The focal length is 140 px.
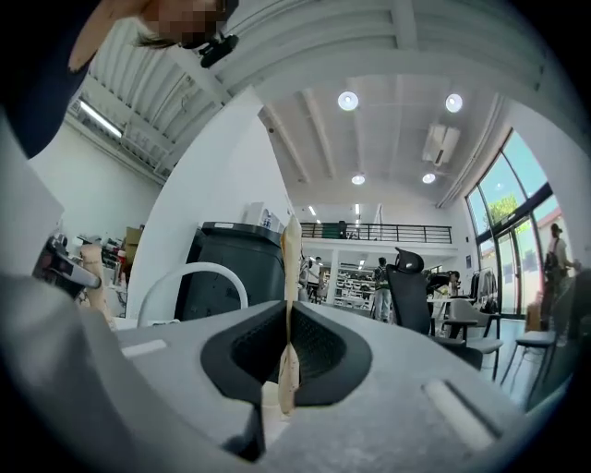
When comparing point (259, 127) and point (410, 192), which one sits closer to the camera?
point (259, 127)

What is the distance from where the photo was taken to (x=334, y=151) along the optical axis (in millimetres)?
4933

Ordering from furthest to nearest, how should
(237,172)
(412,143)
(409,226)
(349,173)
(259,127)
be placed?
(349,173), (409,226), (412,143), (259,127), (237,172)

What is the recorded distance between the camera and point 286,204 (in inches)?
130.57

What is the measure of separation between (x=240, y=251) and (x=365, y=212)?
19.631ft

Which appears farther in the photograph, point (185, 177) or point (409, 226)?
point (409, 226)

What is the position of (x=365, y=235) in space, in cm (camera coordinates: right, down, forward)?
(291.1, 3.8, 533.6)

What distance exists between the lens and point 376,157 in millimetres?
4419

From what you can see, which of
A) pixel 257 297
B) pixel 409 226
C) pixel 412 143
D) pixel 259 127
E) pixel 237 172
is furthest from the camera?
pixel 409 226

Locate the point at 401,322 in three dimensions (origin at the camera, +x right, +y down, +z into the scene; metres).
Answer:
(0.590, 0.488, 0.578)

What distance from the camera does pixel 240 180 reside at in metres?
1.92

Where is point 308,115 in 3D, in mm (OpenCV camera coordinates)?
(509, -3985, 3870)

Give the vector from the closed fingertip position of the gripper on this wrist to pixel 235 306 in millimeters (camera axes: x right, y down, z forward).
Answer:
(-245, 257, 430)

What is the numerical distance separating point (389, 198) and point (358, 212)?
1412 millimetres

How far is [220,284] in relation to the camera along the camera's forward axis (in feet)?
1.93

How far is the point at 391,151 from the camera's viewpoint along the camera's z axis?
3.98 m

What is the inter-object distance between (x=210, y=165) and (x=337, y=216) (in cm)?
584.3

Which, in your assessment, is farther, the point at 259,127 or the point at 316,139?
the point at 316,139

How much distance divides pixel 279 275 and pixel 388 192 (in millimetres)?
6183

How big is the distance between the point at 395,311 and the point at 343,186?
602.4 cm

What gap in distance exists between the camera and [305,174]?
6212 millimetres

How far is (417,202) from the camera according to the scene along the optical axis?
4.44 meters

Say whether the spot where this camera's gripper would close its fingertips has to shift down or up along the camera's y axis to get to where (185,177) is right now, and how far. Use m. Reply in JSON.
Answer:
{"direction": "up", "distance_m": 0.357}

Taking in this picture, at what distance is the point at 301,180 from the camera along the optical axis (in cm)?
667.2

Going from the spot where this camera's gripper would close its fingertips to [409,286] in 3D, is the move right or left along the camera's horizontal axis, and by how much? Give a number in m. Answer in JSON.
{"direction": "right", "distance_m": 0.763}

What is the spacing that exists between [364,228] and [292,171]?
4.08 meters

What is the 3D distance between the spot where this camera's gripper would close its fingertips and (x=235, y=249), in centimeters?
59.5
